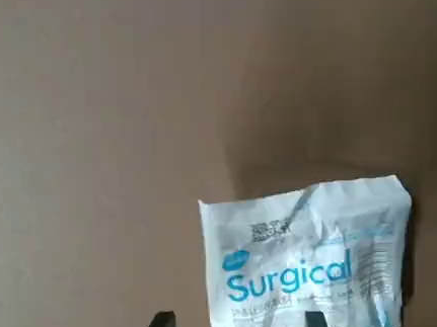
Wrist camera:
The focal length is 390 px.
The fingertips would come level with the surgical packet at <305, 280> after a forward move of 1.0 cm.
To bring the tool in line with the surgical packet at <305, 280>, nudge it right.
